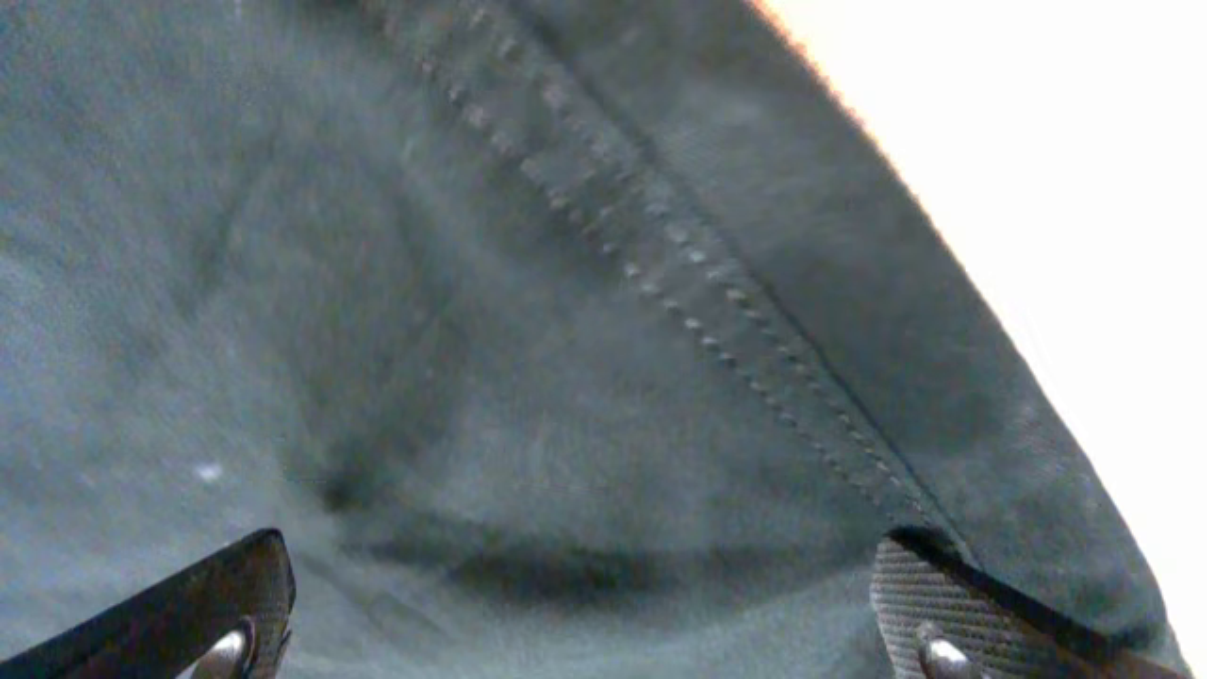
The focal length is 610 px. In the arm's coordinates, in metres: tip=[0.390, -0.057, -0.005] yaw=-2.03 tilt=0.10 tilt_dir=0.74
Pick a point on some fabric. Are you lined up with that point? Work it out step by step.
Fabric: at (493, 302)
Where the gripper would land: (599, 539)
Error right in the picture ≈ -0.015 m
Error up in the picture ≈ 0.039 m
Picture right, in the arm's axes = (cos(yaw), sin(yaw)) = (cos(-2.03), sin(-2.03)) = (-0.443, -0.896)
Picture up, in the arm's axes = (-sin(yaw), cos(yaw)) = (0.896, -0.443)
Move = error right × picture right + error up × picture up = -0.015 × (-0.443, -0.896) + 0.039 × (0.896, -0.443) = (0.042, -0.004) m
Target = tip + move = (0.390, -0.057) + (0.042, -0.004) = (0.432, -0.061) m
Distance to move = √(0.042² + (-0.004)²) = 0.042 m
Lined up (within 0.02 m)? 0.042 ≥ 0.02, so no
